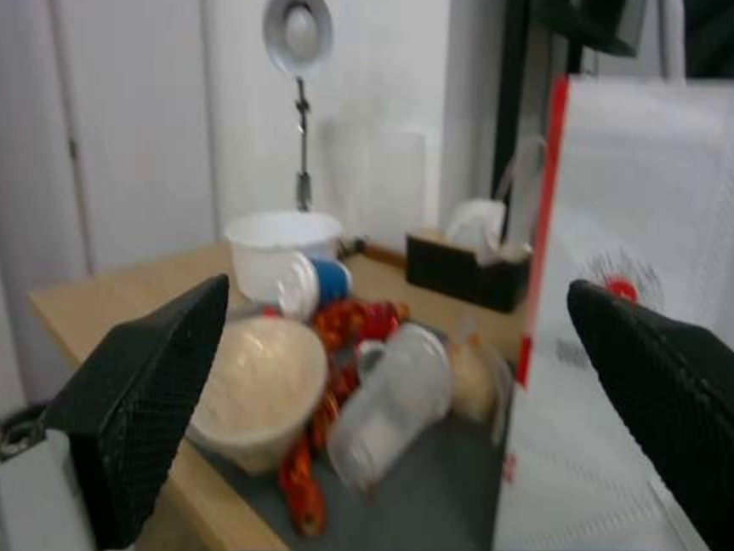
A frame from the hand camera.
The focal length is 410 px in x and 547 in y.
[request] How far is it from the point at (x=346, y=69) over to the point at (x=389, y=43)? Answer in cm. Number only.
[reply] 14.1
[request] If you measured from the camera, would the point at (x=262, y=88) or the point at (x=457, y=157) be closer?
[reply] point at (x=457, y=157)
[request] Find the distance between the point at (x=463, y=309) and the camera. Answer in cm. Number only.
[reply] 77.6
